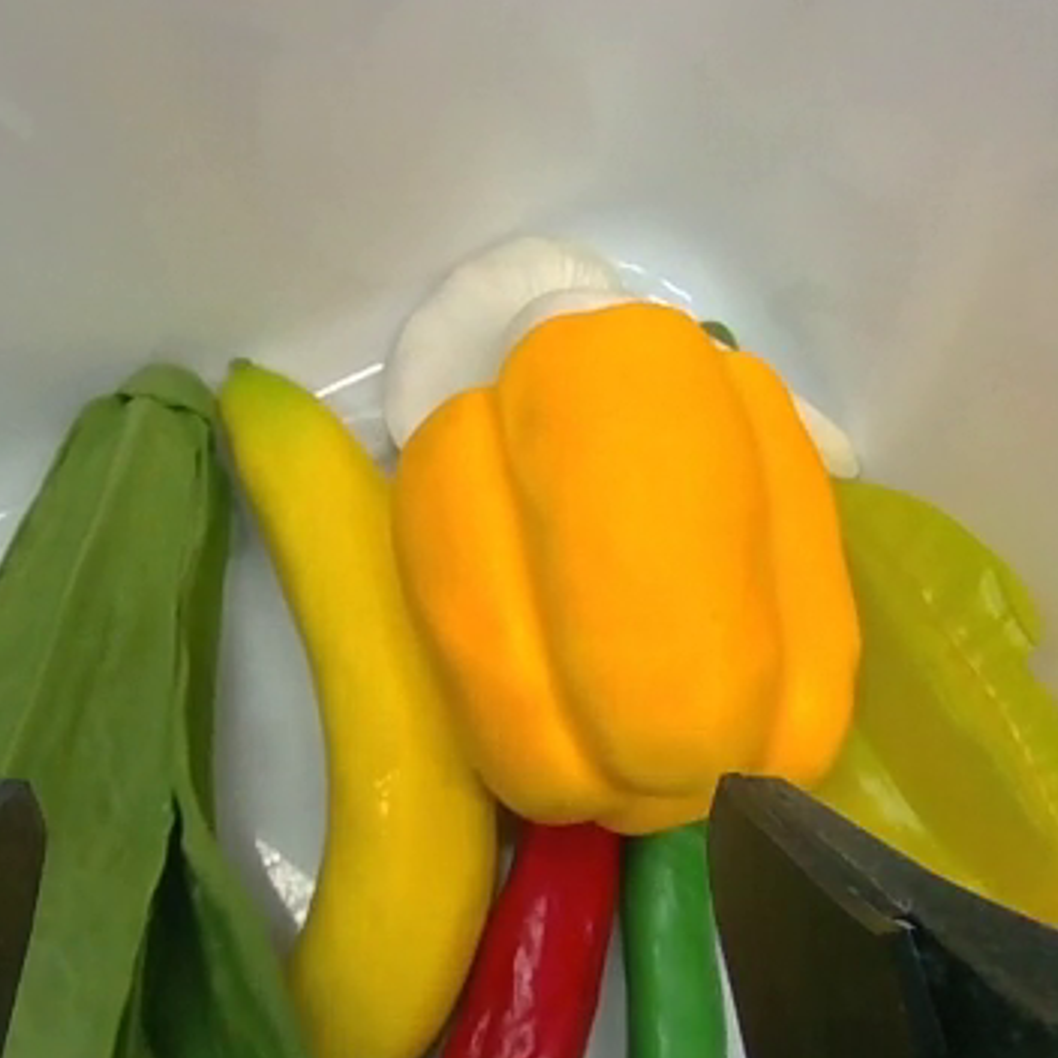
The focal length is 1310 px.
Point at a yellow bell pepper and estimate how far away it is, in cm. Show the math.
Location: (626, 575)
Endpoints: (425, 633), (831, 501)
Span in pixels = √((831 - 425)² + (633 - 501)²) = 427 px
Physical span ≈ 7.3 cm
Distance = focal length × physical span / span in pixels = 1310 × 7.3 / 427 = 22.4 cm
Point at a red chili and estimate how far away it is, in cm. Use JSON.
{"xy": [509, 1056], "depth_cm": 24.0}
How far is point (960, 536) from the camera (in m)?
0.250
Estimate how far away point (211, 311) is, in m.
0.274
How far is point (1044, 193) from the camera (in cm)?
20.2
